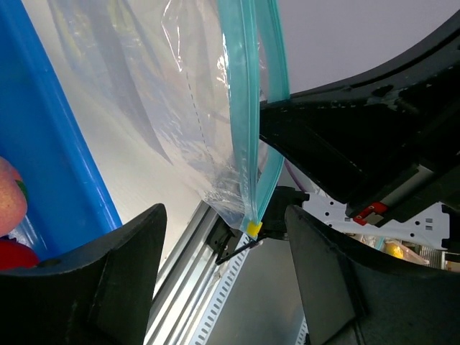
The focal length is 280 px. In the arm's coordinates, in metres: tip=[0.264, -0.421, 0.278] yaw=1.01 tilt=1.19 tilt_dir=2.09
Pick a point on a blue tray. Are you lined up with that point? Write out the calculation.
Blue tray: at (72, 211)
Going straight down, the gripper lands at: (105, 206)
Offset right in the image ≈ -0.012 m
Offset up in the image ≈ -0.005 m
Image right, in the arm's axes = (cos(yaw), sin(yaw)) = (cos(1.01), sin(1.01)) = (0.532, 0.847)
Image up, in the arm's axes = (-sin(yaw), cos(yaw)) = (-0.847, 0.532)
Move = offset right × image right + offset up × image up = -0.012 × (0.532, 0.847) + (-0.005) × (-0.847, 0.532) = (-0.002, -0.013) m
Target = tip + move = (0.264, -0.421) + (-0.002, -0.013) = (0.262, -0.434) m
Length of the move = √((-0.002)² + (-0.013)²) = 0.013 m
Lined up (within 0.02 m)? 0.013 < 0.02, so yes
